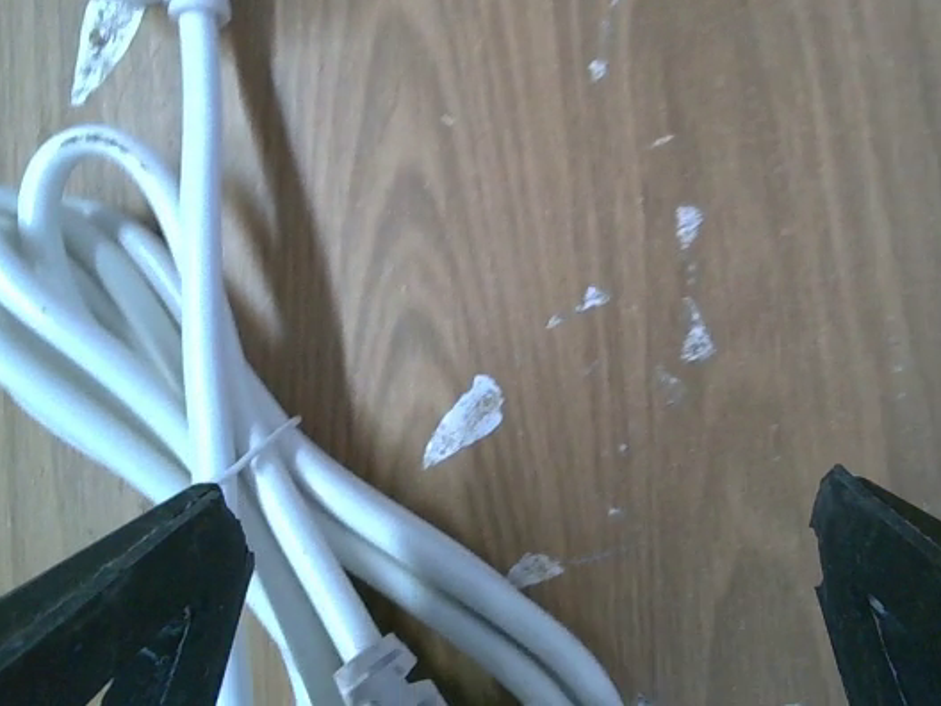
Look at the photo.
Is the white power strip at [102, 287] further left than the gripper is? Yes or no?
Yes.
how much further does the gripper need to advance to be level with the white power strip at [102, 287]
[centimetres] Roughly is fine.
About 5 cm.
